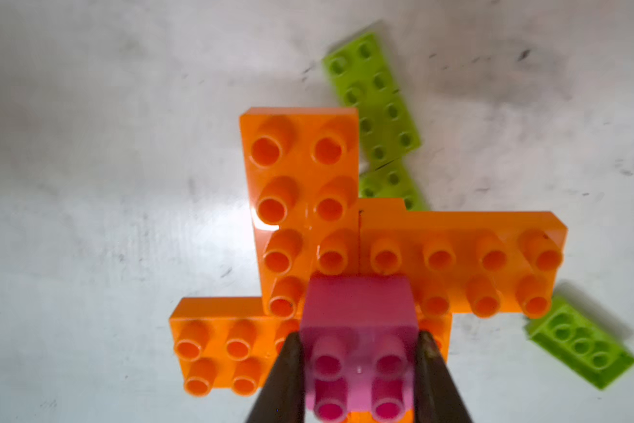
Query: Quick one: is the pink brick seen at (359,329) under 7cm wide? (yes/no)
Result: Yes
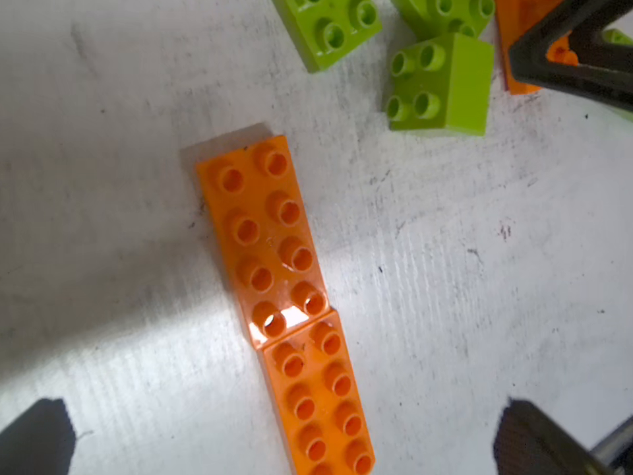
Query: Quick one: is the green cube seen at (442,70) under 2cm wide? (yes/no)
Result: No
